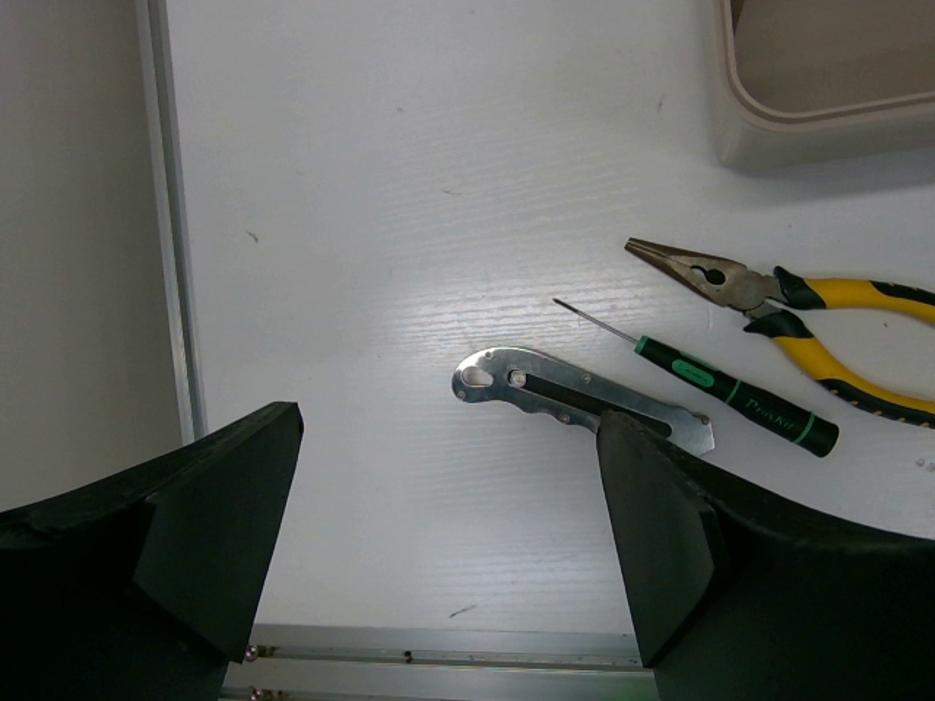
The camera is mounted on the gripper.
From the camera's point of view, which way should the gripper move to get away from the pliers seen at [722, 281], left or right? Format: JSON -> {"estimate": "left"}
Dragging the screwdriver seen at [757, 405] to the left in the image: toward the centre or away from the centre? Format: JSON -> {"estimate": "toward the centre"}
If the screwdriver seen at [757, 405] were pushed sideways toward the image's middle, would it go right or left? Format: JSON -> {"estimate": "left"}
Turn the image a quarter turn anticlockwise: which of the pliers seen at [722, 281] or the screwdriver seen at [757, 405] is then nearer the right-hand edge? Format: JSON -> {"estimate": "the screwdriver"}
